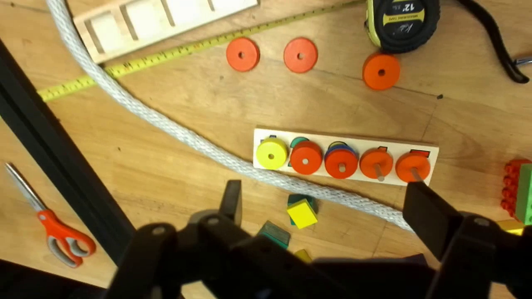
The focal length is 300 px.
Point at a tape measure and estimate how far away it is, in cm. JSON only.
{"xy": [403, 25], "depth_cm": 28.1}
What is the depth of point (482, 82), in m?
0.317
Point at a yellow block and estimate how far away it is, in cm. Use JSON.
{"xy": [302, 214], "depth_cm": 38.4}
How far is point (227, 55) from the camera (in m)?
0.342
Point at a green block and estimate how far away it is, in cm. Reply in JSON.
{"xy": [292, 201], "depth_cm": 39.7}
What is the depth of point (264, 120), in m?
0.378
